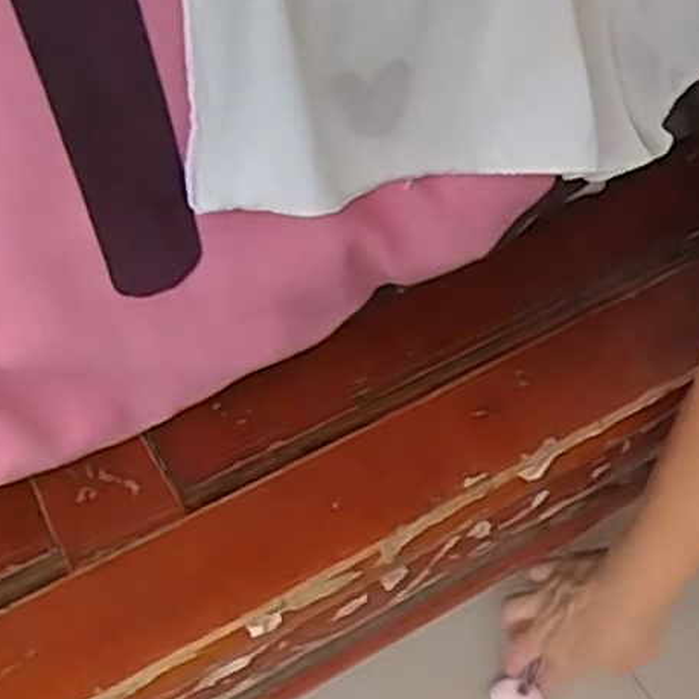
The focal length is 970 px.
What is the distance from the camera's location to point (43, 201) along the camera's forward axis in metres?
0.325

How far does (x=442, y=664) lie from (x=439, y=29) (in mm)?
535

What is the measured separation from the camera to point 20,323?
34.3 cm

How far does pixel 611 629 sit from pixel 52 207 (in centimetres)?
38.6

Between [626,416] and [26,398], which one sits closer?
[26,398]

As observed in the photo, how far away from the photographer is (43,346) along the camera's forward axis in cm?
35.2

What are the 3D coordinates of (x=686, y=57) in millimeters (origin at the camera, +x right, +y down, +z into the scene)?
(160, -139, 459)

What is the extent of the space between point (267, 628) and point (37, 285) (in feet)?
0.555

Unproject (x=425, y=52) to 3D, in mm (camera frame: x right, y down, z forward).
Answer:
(28, -108, 354)

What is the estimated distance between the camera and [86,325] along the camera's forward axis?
356 millimetres

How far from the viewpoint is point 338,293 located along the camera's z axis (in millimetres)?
427

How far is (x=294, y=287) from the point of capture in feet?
1.289

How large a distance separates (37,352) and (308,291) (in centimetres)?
11.1

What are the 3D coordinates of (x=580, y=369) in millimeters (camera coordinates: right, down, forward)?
(114, 10, 475)

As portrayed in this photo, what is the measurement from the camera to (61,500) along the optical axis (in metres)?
0.436

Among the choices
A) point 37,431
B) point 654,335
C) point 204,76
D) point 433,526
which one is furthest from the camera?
point 654,335

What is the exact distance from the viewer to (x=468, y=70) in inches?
14.35

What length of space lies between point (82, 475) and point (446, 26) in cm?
25.0

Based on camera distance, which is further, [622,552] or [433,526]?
[622,552]

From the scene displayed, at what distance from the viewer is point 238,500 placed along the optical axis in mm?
433

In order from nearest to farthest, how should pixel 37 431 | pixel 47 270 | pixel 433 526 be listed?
pixel 47 270, pixel 37 431, pixel 433 526

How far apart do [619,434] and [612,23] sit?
0.186m

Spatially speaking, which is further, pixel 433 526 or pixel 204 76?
pixel 433 526
